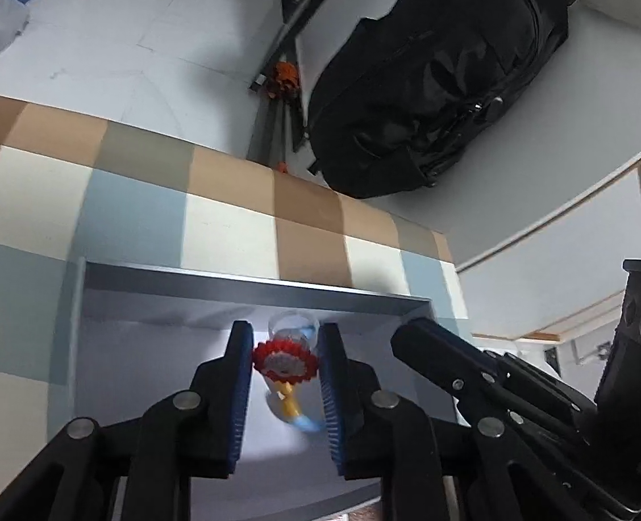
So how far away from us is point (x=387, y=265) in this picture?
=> Around 0.291 metres.
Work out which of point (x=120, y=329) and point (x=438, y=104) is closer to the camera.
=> It's point (x=120, y=329).
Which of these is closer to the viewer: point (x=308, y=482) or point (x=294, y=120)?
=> That's point (x=308, y=482).
